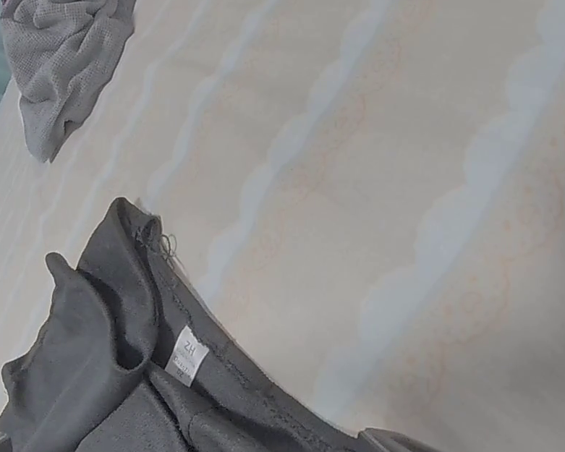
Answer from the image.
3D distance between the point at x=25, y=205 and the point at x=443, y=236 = 44.1 centimetres
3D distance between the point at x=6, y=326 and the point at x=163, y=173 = 26.7 centimetres
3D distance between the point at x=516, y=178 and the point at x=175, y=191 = 15.8 centimetres
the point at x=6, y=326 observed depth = 30.6 centimetres
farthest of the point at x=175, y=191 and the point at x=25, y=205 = The point at x=25, y=205
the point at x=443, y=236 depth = 11.5 centimetres
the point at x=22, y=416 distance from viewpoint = 19.7 centimetres
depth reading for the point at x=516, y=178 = 10.7 centimetres
